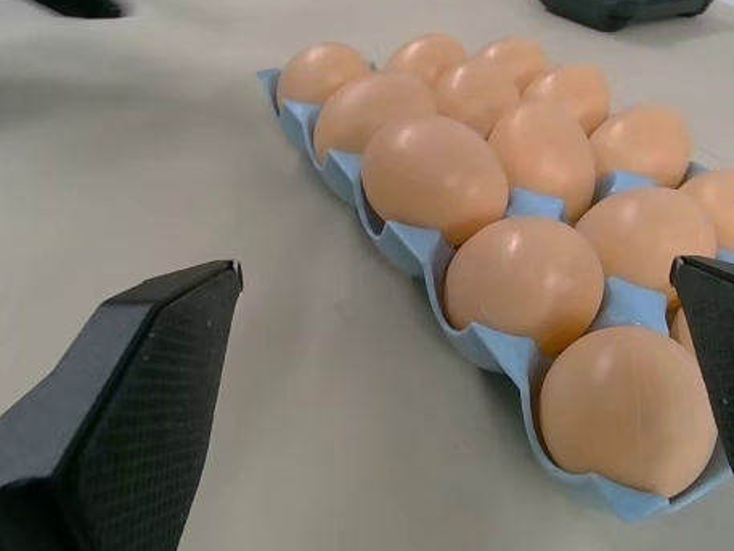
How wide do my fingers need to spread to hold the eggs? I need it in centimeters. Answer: 4.4
